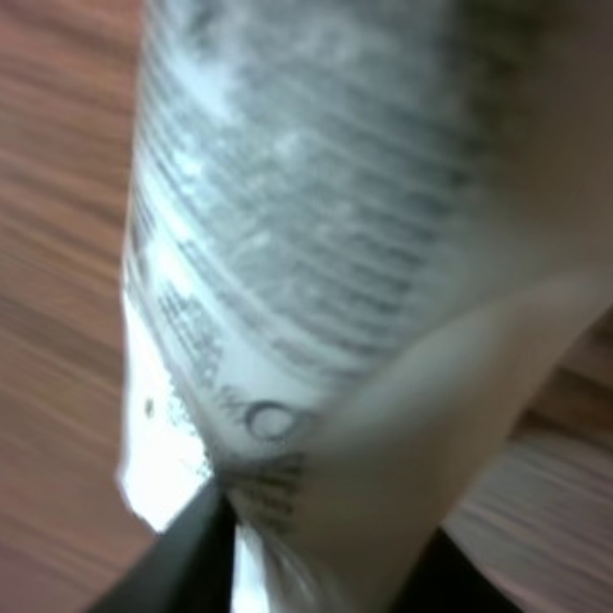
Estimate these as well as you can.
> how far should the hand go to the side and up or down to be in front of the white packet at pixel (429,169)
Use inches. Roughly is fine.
1 to the right, 2 up
